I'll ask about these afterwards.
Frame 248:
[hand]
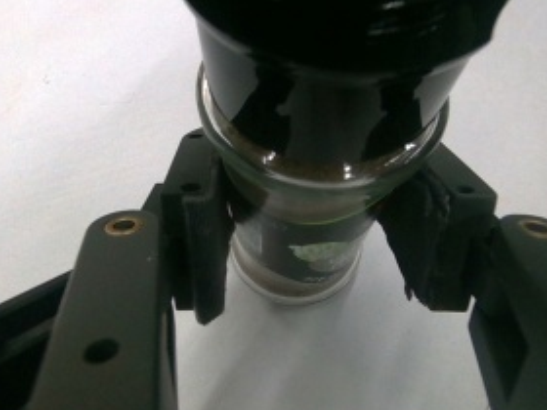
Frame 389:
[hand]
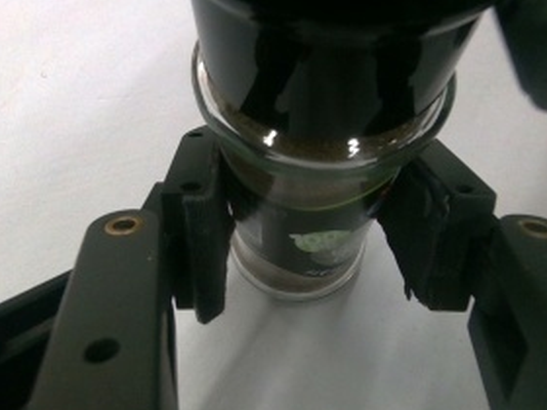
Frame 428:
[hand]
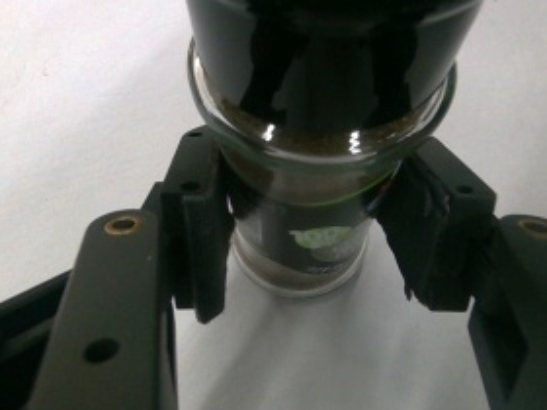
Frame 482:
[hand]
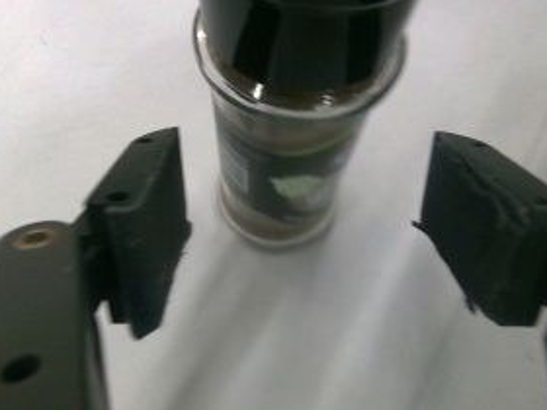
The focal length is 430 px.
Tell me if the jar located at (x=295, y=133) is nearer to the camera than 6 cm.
No.
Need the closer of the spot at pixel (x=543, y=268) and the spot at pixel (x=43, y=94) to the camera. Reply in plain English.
The spot at pixel (x=543, y=268) sits closer.
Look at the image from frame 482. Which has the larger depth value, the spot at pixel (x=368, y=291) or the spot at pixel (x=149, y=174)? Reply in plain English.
It would be the spot at pixel (x=368, y=291).
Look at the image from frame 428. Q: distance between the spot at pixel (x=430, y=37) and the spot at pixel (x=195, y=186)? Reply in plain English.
Around 4.4 cm, point to point.
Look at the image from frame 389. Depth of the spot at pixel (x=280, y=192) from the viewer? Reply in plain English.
About 6.7 cm.
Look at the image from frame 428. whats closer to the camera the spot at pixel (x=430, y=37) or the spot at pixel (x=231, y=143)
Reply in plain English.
The closer one is the spot at pixel (x=430, y=37).
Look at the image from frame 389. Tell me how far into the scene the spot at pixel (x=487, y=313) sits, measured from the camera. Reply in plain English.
6.1 cm from the camera.
